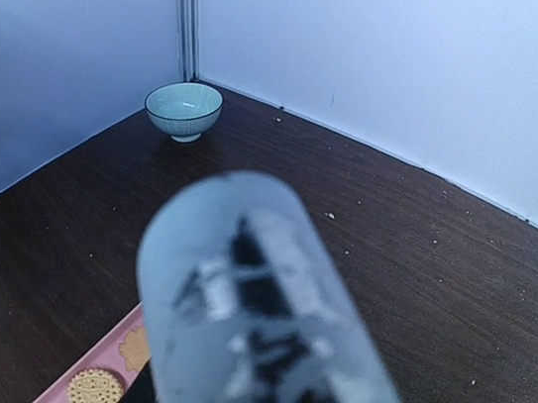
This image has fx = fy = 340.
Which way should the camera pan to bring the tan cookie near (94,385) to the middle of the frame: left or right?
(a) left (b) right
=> (a) left
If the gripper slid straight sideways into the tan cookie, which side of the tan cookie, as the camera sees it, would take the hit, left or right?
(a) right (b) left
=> (a) right
